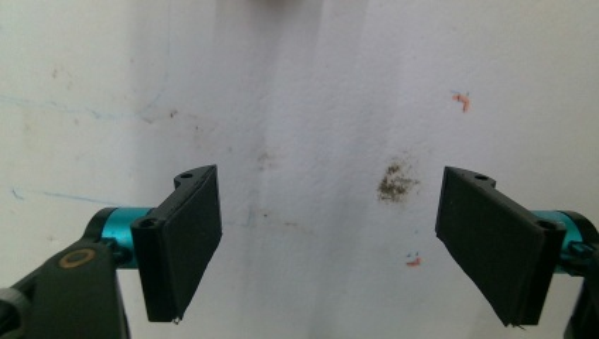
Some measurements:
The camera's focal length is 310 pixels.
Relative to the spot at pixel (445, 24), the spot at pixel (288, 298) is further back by 0.051 m.
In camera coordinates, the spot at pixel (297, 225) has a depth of 0.181 m.
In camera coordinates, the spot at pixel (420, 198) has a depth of 0.174 m.
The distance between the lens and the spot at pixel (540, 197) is 0.172 m.
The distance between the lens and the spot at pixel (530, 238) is 0.066 m.
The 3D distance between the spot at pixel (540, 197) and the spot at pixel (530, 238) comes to 0.136 m.
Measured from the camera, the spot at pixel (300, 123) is 0.164 m away.
